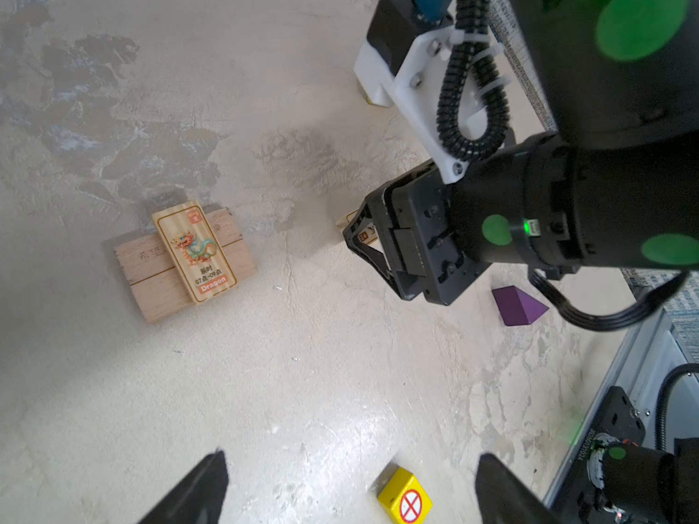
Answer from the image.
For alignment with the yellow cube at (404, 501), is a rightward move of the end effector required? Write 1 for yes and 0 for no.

1

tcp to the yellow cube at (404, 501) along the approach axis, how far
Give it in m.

0.072

